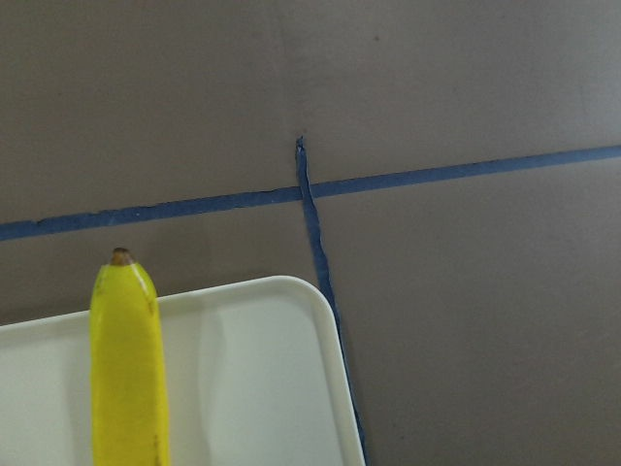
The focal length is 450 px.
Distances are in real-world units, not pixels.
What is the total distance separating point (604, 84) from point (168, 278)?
1.302 feet

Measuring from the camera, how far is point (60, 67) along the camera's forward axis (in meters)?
0.284

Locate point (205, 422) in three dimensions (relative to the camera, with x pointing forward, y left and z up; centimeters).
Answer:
(27.1, 6.4, -11.2)

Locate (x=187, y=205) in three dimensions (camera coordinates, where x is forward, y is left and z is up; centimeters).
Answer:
(29.0, 7.9, 1.9)

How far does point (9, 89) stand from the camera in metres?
0.275

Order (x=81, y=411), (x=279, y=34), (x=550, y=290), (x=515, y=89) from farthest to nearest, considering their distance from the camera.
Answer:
1. (x=515, y=89)
2. (x=550, y=290)
3. (x=279, y=34)
4. (x=81, y=411)

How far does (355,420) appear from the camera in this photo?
0.292 m

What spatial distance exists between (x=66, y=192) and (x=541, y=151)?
1.147ft

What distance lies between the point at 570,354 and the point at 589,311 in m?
0.039

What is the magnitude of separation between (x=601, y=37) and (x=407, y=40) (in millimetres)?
195

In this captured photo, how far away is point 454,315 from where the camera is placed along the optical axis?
323 millimetres

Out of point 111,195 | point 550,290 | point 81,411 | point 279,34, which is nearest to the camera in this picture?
point 81,411

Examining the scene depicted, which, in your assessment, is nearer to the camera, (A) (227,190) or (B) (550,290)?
(A) (227,190)

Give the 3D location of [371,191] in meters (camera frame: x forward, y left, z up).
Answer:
(0.322, -0.043, 0.031)

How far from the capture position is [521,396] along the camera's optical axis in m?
0.326

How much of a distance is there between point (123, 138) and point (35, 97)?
0.057 meters

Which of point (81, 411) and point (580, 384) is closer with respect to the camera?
point (81, 411)

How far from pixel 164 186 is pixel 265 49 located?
122 mm

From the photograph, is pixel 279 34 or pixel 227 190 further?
pixel 279 34

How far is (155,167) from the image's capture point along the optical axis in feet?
0.948

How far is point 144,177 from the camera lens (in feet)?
0.939

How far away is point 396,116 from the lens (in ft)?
1.105

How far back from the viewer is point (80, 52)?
0.946 ft
